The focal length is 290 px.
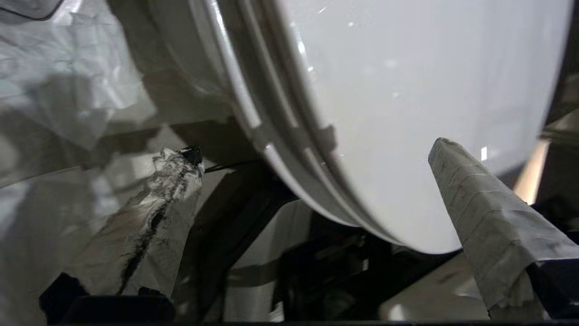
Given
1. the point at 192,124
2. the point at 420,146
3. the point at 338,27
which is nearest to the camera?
the point at 338,27

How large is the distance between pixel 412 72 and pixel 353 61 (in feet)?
0.248

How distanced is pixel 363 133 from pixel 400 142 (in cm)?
5.2

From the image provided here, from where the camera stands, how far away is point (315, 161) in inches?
9.46

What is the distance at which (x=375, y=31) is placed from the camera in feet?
0.753

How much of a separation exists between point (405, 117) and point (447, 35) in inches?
3.59

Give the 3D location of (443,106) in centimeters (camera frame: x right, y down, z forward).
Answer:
(15.9, -6.3, 30.4)

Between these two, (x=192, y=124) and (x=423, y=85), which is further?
(x=192, y=124)

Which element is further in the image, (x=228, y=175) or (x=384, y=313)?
(x=228, y=175)

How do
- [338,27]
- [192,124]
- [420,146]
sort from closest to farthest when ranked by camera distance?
[338,27] → [420,146] → [192,124]

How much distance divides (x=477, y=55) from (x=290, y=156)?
24.6 centimetres

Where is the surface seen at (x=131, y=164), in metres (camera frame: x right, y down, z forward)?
(-0.285, -0.004, 0.522)

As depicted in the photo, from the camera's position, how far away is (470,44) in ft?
1.005

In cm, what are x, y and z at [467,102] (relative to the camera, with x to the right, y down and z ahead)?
(19.8, -7.2, 32.7)

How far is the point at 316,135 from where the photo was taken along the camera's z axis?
22.6 centimetres

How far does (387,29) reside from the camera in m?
0.236

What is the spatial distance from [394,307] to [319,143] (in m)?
0.242

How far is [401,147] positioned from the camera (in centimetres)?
28.2

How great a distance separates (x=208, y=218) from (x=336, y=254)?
294mm

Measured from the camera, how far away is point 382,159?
27.0 cm

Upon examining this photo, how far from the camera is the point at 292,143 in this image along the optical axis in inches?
9.09

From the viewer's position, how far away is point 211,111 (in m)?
0.595
